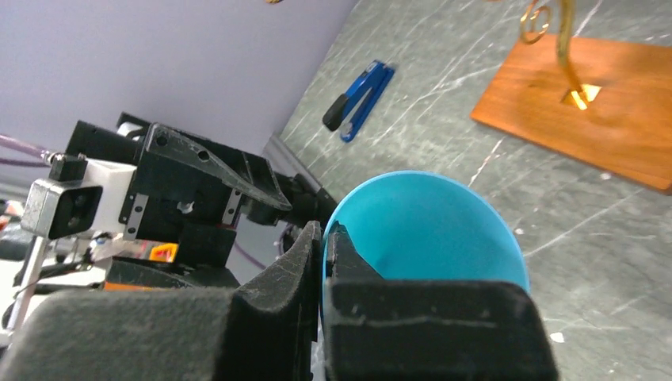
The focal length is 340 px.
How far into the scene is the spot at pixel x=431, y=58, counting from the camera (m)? 0.542 metres
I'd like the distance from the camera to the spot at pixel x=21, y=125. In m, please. 0.602 metres
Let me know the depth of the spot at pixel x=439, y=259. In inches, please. 6.6 inches
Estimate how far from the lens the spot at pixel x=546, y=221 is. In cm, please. 35.3 centimetres
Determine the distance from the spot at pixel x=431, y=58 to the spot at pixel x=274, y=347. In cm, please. 56.3 centimetres
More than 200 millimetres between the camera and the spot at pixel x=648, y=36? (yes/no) yes
